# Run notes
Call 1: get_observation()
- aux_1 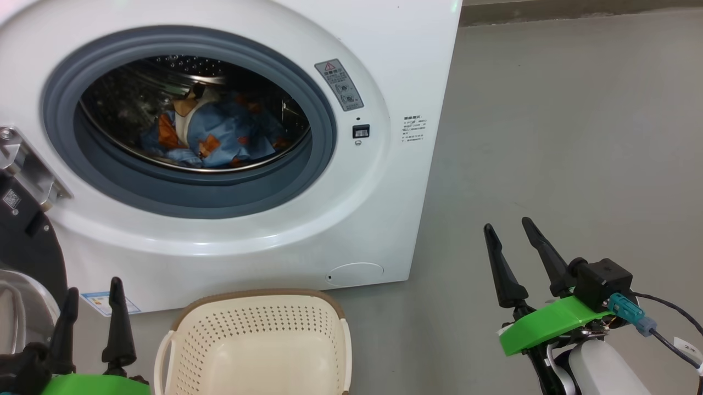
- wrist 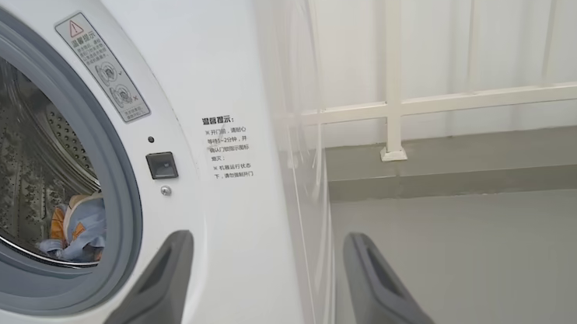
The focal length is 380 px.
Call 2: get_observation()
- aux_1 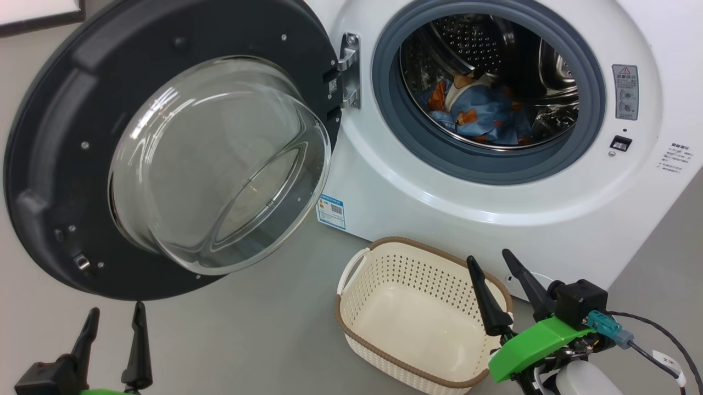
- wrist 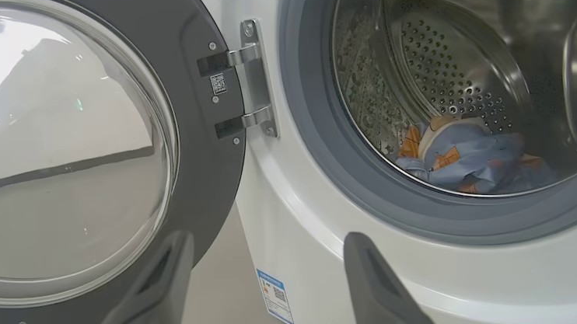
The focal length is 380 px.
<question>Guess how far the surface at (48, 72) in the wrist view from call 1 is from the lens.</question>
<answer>Somewhere near 254mm.</answer>
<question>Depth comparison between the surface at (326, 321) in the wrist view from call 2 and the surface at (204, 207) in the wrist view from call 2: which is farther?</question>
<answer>The surface at (326, 321) in the wrist view from call 2 sits farther back.</answer>
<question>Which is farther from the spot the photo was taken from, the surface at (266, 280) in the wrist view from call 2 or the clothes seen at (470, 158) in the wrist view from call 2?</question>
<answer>The surface at (266, 280) in the wrist view from call 2 is more distant.</answer>
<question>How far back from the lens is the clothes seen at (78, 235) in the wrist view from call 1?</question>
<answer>Approximately 461mm.</answer>
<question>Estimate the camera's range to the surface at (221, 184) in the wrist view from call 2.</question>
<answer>The surface at (221, 184) in the wrist view from call 2 sits about 442mm away.</answer>
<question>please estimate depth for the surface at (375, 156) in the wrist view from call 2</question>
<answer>476mm, roughly.</answer>
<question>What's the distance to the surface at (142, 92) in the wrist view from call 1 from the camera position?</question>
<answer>255mm from the camera.</answer>
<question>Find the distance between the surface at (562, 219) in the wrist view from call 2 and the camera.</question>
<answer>The depth is 294mm.</answer>
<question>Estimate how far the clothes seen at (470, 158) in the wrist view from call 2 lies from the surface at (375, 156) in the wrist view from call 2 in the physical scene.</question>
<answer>Approximately 104mm.</answer>
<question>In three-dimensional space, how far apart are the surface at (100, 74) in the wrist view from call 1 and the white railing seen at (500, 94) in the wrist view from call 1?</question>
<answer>My estimate is 926mm.</answer>
